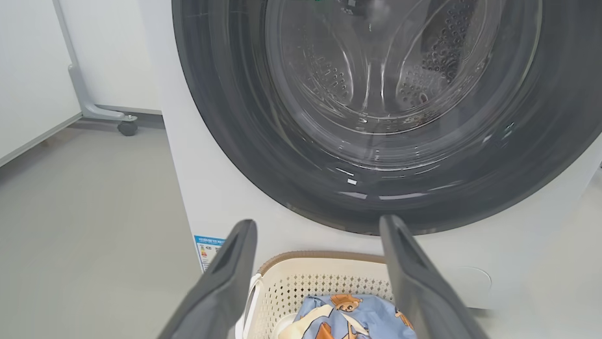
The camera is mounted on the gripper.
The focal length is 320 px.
Operator: From where this photo was taken, how far away is point (568, 292)? [meters]
Robot: ~0.627m
Operator: What's the depth to the steel drum at (448, 38)? [meters]
Robot: ~0.388m
Operator: Do you think point (493, 216) or point (416, 2) is closer to the camera?
Robot: Point (416, 2)
Operator: Quick one: depth of point (556, 43)? [meters]
Robot: ~0.315m
Operator: Say the depth of point (312, 186). [meters]
Robot: ~0.431m
Operator: distance from camera to point (202, 259)? [meters]
Robot: ~0.580m
Operator: Could you tell me how far apart the steel drum at (448, 38) and point (556, 43) really are? [meters]
Robot: ~0.114m
